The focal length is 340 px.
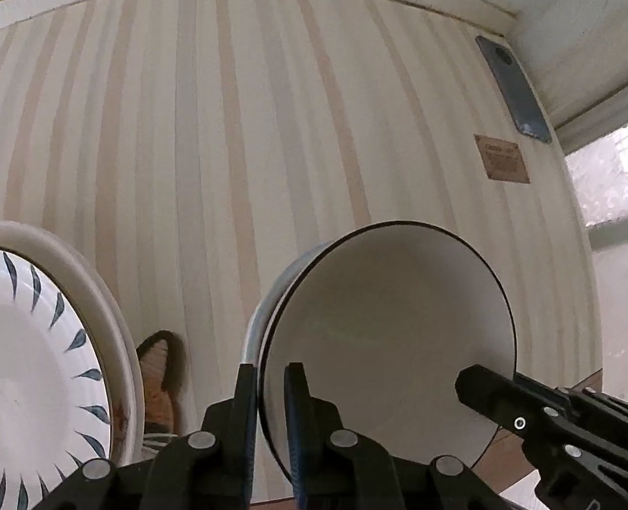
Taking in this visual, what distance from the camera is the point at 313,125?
0.256 m

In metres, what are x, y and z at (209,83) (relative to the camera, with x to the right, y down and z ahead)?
(-0.079, -0.140, 0.240)

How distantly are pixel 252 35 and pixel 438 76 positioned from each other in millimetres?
194

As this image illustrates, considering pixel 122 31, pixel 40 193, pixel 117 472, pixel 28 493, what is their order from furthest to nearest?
pixel 122 31, pixel 40 193, pixel 28 493, pixel 117 472

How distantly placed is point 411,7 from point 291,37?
0.194m

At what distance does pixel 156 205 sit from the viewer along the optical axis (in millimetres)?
212

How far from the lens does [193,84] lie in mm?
237

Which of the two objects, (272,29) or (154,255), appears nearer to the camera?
(154,255)

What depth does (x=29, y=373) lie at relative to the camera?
0.153 meters

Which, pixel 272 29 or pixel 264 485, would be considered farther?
pixel 272 29

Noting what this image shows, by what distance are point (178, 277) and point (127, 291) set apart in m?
0.036

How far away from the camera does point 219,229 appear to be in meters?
0.220

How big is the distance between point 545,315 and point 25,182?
487 millimetres

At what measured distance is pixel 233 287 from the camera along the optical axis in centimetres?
21.6

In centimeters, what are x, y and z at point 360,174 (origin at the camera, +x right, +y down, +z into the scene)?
(3.7, -6.2, 25.8)

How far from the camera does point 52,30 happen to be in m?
0.211

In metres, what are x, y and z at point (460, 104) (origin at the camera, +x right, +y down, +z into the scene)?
(0.158, -0.159, 0.312)

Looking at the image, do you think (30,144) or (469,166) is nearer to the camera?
(30,144)

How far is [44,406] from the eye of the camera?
14.6cm

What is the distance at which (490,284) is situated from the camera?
0.474 ft

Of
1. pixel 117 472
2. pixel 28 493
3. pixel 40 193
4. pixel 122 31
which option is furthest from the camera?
pixel 122 31

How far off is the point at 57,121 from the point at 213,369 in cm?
23.1

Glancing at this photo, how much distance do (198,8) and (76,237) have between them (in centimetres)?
24.5
